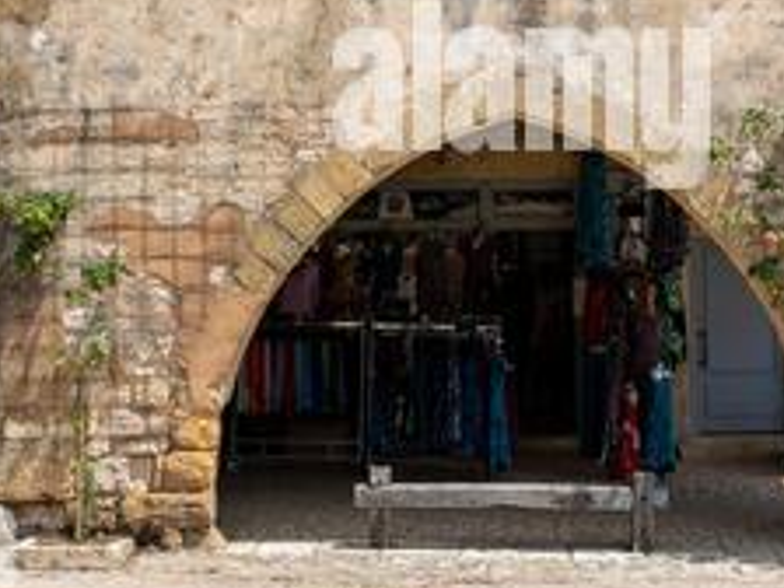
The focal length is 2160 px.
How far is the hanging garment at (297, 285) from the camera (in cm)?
1309.4
